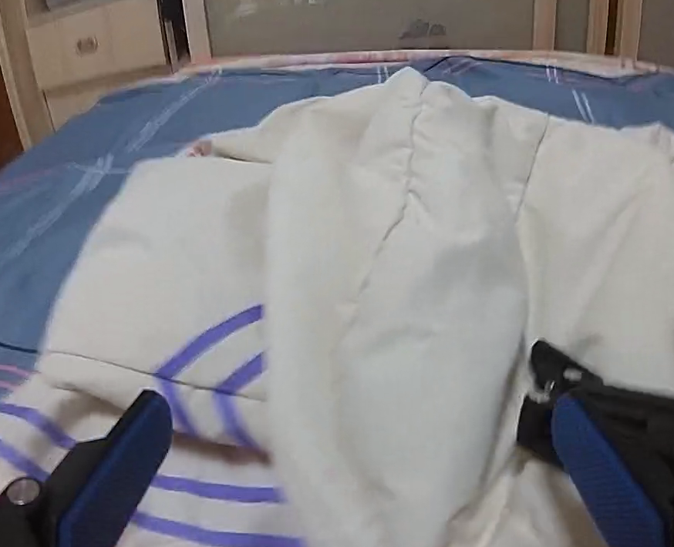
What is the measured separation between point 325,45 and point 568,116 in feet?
1.855

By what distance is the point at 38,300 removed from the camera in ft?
0.962

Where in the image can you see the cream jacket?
[437, 232]

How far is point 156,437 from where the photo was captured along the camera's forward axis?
3.99 inches

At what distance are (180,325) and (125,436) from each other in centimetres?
11.8

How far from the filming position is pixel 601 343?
6.24 inches

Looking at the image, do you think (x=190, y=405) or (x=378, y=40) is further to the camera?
(x=378, y=40)

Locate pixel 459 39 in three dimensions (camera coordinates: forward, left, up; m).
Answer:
(0.885, -0.252, 0.489)

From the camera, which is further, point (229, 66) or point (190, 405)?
point (229, 66)

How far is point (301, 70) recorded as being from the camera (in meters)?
0.757

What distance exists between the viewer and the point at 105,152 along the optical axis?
0.519 metres

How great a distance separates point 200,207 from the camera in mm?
253

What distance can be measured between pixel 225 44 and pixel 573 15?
2.506 feet

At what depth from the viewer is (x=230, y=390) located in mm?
186

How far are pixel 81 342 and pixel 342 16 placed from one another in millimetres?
884

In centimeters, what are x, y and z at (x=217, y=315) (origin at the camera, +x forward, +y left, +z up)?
(20.5, 5.3, -1.9)

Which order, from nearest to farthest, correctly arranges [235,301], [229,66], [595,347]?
[595,347]
[235,301]
[229,66]

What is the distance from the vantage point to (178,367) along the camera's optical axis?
0.191 m
